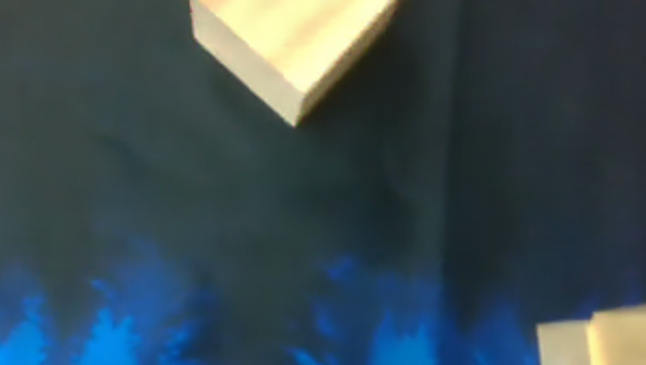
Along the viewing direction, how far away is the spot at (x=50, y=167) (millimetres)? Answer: 407 mm or so.
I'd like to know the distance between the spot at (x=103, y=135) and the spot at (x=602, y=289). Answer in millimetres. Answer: It's about 226 mm.
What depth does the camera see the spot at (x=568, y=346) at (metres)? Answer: I'd say 0.385 m.
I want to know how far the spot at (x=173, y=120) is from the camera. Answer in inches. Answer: I'd estimate 16.4 in.
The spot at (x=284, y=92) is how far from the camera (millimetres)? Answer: About 386 mm.
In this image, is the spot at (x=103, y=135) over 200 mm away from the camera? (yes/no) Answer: Yes
